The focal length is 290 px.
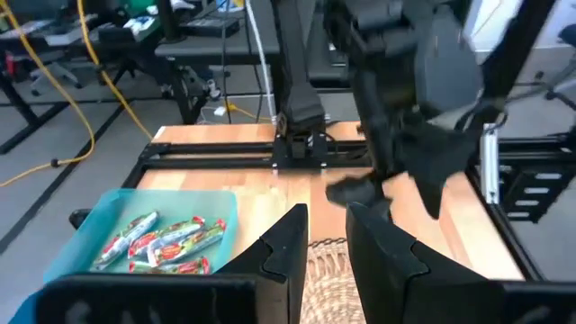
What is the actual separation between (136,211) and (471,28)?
11.829 feet

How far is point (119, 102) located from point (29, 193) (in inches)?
46.55

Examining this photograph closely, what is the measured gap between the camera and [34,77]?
3.166 meters

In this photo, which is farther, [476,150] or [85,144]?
[85,144]

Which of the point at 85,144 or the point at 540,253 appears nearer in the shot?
the point at 540,253

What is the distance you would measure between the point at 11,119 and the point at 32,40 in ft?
4.902

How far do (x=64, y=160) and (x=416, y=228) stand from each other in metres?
2.474

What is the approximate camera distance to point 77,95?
290.4 cm

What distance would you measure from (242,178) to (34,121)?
2.813 metres

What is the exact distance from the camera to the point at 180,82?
2221 mm

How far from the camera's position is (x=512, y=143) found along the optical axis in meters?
0.645

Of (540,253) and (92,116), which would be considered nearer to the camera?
(540,253)

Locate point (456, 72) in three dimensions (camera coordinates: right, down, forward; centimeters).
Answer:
(14.0, -7.8, 24.4)

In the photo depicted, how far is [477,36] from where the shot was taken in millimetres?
3030

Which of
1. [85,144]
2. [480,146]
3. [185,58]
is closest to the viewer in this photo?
[480,146]

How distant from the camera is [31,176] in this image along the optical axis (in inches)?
78.76

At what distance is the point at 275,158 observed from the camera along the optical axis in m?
0.653

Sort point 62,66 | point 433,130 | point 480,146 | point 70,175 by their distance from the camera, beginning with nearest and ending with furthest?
point 433,130
point 480,146
point 70,175
point 62,66

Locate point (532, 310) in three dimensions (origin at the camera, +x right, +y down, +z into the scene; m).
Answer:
(0.028, 0.017, 0.034)

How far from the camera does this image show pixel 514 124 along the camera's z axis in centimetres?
212.3

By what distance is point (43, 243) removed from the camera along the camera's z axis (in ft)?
5.157

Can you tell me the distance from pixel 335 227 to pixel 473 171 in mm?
330

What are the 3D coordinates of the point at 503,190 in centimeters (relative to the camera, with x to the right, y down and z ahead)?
(49.1, 5.8, 66.5)
